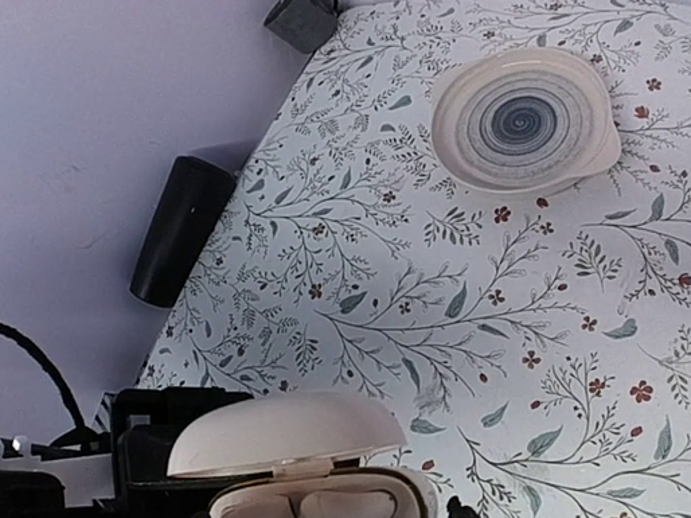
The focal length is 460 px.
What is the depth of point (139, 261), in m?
0.62
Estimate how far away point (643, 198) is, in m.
0.32
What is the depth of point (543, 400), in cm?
31.9
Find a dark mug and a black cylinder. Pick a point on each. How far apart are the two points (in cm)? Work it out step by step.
Dark mug: pixel (301, 18), depth ≈ 61.7 cm
Black cylinder: pixel (199, 189), depth ≈ 59.7 cm
Offset across the image ≈ 31.3 cm
Depth offset = 61.7 - 59.7 = 2.0 cm
Straight-line distance = √(offset across the image² + depth offset²) = √(31.3² + 2.0²) = 31.4 cm
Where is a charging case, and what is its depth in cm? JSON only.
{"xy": [299, 444], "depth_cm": 8.0}
